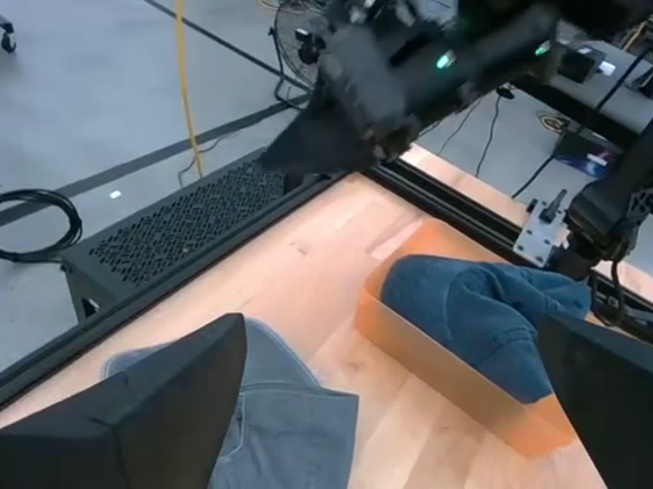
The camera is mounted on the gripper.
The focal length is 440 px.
<question>Distance of the spot at x=324, y=97 from camera < 40 centimetres? (Y/N)</question>
<answer>Y</answer>
<question>How much distance lies between the spot at x=338, y=125 and the spot at x=324, y=97, point to point? Round it.</question>
<answer>~2 centimetres</answer>
<question>Quick one: depth of the spot at x=257, y=52? Round it.</question>
<answer>~318 centimetres</answer>
<question>ok so the spot at x=587, y=170 and the spot at x=178, y=450, which one is further away from the camera in this shot</question>
<answer>the spot at x=587, y=170</answer>
<question>Based on this photo, what's the distance between the spot at x=587, y=170 and the spot at x=178, y=450? Round it.</question>
<answer>~319 centimetres</answer>
